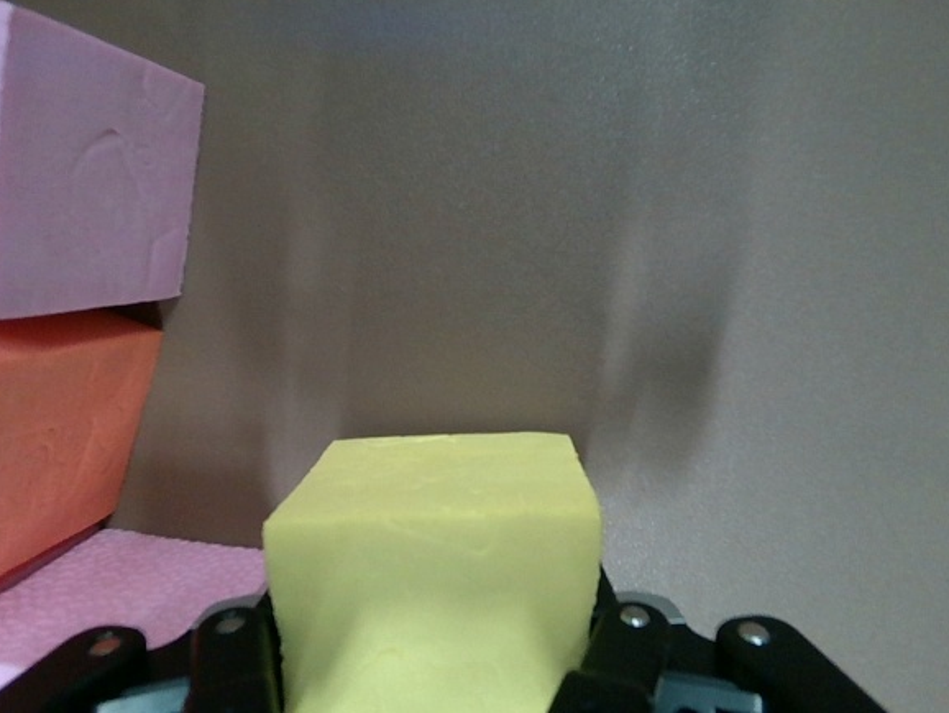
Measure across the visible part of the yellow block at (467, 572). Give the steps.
True span ≈ 6.0 cm
Edge pixels: (268, 572), (596, 572)
Apparent span = 596 − 268 = 328 px
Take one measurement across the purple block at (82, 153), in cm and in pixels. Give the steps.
True span ≈ 5.8 cm
Edge pixels: (82, 33), (82, 308)
Apparent span = 308 − 33 = 275 px
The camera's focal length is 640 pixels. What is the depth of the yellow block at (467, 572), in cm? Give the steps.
Distance = focal length × true span ÷ apparent span = 640 × 6.0 ÷ 328 = 11.7 cm
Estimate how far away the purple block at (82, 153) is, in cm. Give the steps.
Distance = focal length × true span ÷ apparent span = 640 × 5.8 ÷ 275 = 13.5 cm
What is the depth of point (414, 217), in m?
0.173
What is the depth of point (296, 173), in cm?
17.5
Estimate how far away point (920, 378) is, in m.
0.164
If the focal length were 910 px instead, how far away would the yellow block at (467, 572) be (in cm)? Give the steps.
Distance = focal length × true span ÷ apparent span = 910 × 6.0 ÷ 328 = 16.6 cm
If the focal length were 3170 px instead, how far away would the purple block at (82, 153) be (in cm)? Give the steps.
Distance = focal length × true span ÷ apparent span = 3170 × 5.8 ÷ 275 = 66.9 cm
